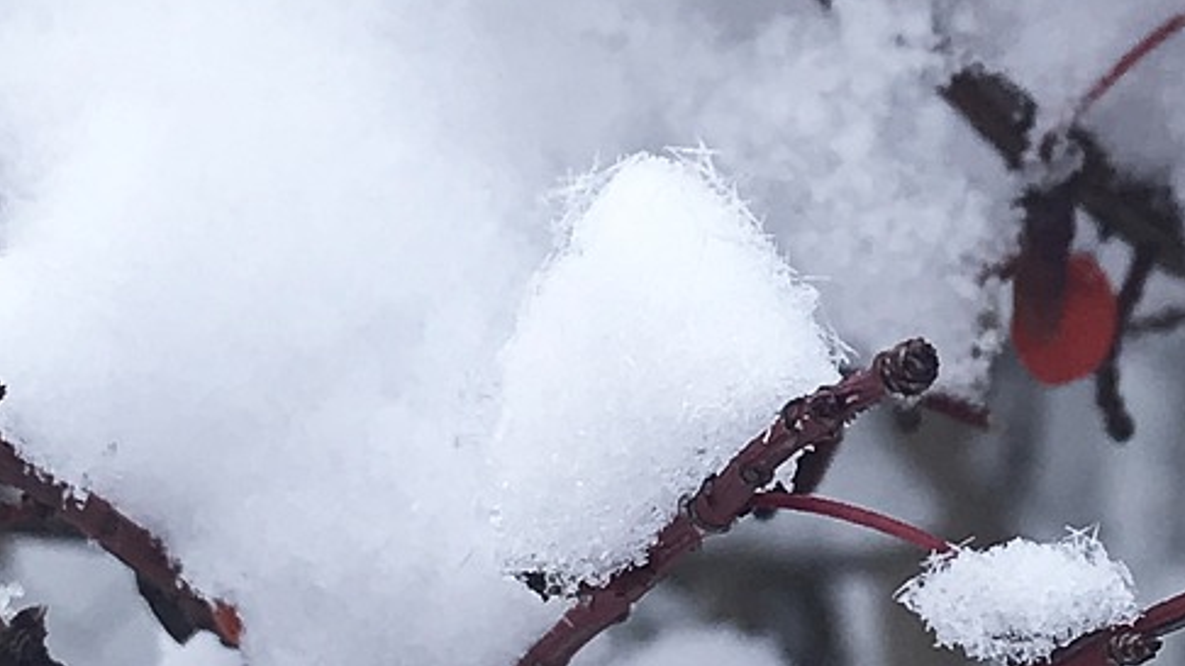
Query: Along the viewing direction, how far away is the snow pile at (642, 367)? Answer in cm. Just the number.
Result: 11
Query: What is the maximum extent of the snow pile at (642, 367)? Answer in cm. Just the number.
Result: 2
